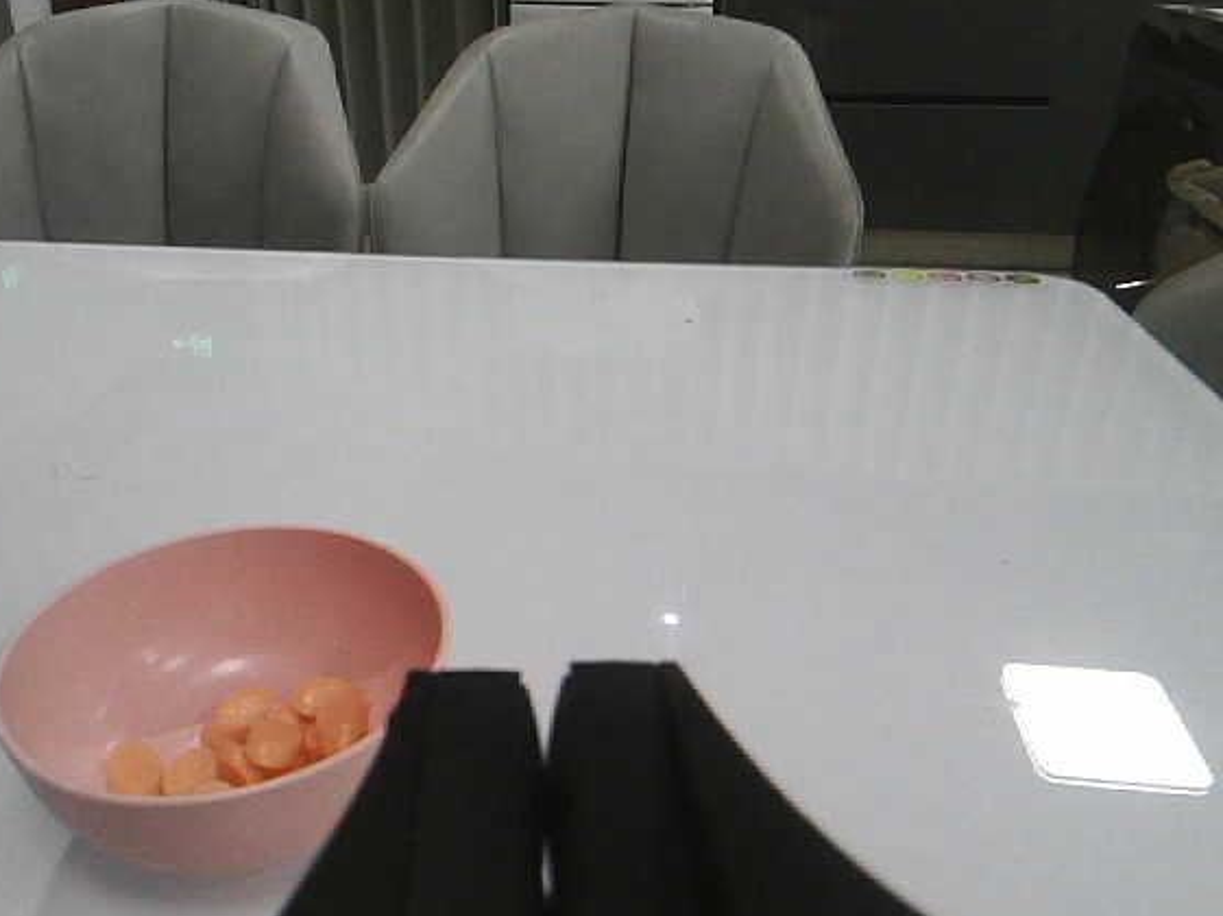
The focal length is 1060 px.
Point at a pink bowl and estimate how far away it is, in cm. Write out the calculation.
Location: (136, 653)
Edges: (99, 846), (305, 528)
Span in pixels = √((305 - 99)² + (846 - 528)²) = 379 px
Physical span ≈ 12.9 cm
Distance from the camera = focal length × physical span / span in pixels = 1060 × 12.9 / 379 = 36.1 cm
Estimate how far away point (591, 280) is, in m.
0.82
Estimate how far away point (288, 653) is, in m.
0.39
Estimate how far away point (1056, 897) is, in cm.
31.1
